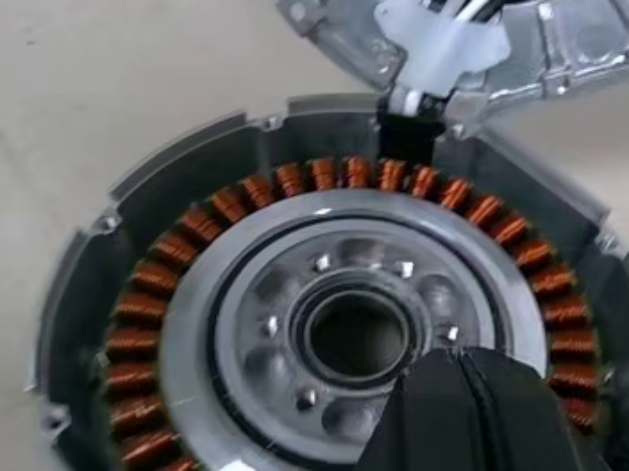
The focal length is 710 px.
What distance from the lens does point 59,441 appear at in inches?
3.77

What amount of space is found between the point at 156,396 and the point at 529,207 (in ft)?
0.228

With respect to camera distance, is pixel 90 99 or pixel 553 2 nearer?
pixel 553 2

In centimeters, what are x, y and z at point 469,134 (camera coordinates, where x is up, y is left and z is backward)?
(1.8, -2.8, -12.7)

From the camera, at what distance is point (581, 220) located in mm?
115

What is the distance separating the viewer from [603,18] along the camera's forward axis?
119 millimetres

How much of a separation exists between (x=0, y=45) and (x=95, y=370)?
0.108 meters

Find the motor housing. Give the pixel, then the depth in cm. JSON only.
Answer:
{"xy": [351, 436], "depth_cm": 10.0}

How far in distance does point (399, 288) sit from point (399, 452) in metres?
0.047

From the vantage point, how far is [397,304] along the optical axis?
11.2cm

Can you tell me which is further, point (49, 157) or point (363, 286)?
point (49, 157)

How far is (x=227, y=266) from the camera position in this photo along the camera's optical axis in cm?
11.6

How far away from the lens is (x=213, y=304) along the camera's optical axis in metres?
0.112

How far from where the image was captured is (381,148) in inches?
5.22

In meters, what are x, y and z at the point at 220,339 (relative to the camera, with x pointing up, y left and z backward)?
(-0.016, 0.014, -0.108)

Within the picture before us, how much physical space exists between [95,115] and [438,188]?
8.4cm

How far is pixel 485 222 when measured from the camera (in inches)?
4.80
